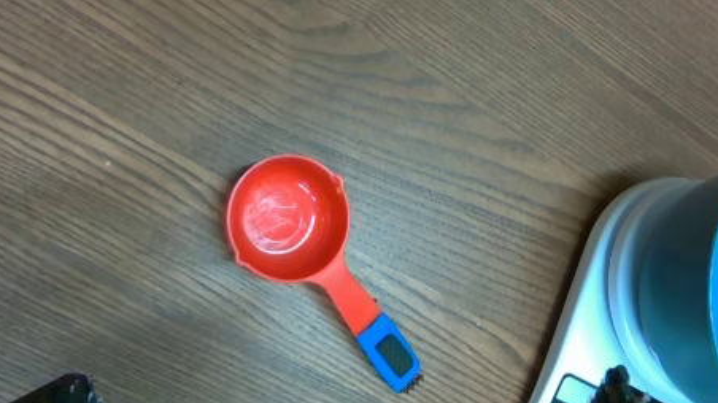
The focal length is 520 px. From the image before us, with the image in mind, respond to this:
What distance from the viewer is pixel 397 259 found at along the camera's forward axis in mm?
307

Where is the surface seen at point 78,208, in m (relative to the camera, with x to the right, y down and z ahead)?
(-0.142, 0.004, 0.258)

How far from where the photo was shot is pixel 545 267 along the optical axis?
1.110 feet

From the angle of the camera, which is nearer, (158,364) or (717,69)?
(158,364)

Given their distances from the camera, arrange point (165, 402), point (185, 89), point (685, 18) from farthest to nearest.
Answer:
point (685, 18) > point (185, 89) > point (165, 402)

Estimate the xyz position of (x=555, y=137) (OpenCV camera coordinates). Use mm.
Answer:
(133, -43, 355)

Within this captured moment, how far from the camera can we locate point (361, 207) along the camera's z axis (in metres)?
0.305

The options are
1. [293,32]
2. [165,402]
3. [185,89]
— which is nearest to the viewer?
[165,402]

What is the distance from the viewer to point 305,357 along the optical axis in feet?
0.929

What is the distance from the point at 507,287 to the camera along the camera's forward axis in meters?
0.327

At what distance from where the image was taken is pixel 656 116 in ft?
1.265

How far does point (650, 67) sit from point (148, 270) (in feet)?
1.230

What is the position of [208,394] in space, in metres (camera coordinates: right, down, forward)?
(-0.079, 0.101, 0.265)

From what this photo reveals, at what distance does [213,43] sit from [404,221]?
149 mm

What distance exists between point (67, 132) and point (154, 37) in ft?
0.226

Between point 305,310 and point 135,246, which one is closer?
point 135,246

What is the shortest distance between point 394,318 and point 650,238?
157 millimetres

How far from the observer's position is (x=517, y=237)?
33.5 cm

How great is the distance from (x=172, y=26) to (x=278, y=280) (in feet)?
0.499

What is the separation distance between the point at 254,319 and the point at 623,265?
0.220 meters

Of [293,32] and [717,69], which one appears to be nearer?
[293,32]

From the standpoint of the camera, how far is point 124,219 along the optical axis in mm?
264

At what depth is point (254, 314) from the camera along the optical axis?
0.911 feet
